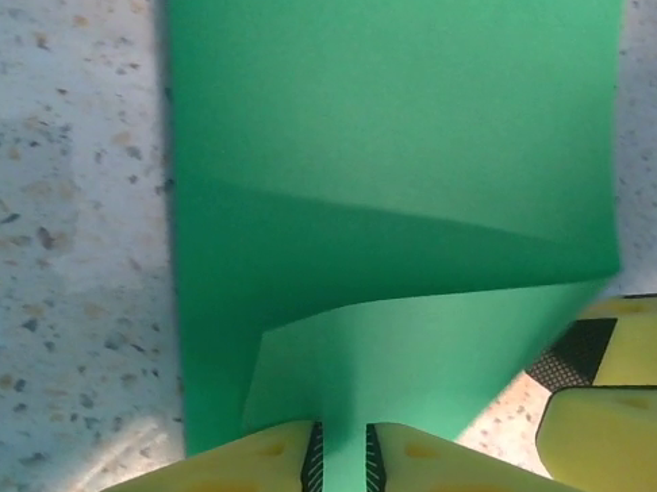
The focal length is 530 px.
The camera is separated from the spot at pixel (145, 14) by 3.8 in.
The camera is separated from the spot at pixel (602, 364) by 5.6 in.
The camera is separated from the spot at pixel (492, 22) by 5.6 in.
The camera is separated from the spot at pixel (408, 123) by 5.1 in.
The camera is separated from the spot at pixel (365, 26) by 4.7 in.
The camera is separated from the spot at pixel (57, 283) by 3.6 in.
